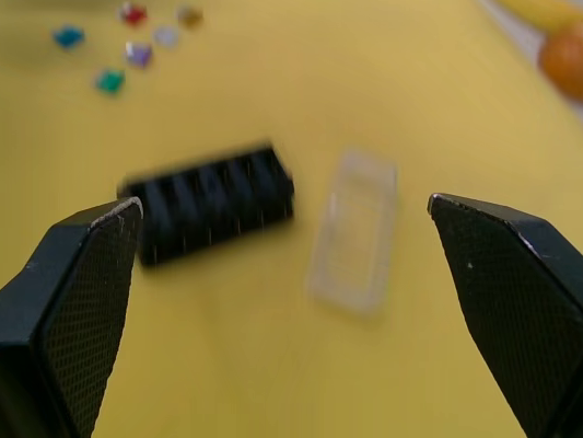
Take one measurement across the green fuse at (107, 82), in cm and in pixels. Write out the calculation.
Physical size ~ 1.9 cm
Edge pixels: (96, 82), (124, 82)
Apparent size = 124 - 96 = 28 px
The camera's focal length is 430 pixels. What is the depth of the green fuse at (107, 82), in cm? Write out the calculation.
Distance = focal length * physical size / apparent size = 430 * 1.9 / 28 = 29.2 cm
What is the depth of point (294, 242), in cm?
26.1
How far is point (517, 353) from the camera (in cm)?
7.2
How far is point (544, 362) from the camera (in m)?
0.066
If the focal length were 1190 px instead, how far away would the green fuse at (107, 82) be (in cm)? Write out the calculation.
Distance = focal length * physical size / apparent size = 1190 * 1.9 / 28 = 80.8 cm
